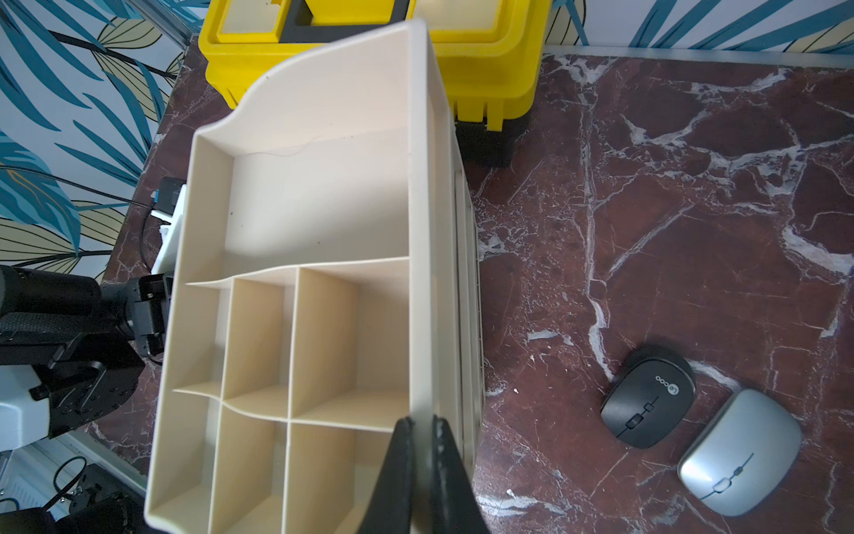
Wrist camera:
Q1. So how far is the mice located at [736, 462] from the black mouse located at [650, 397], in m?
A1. 0.083

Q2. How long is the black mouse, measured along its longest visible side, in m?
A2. 0.098

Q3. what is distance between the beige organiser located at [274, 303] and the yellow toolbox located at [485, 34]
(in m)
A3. 0.238

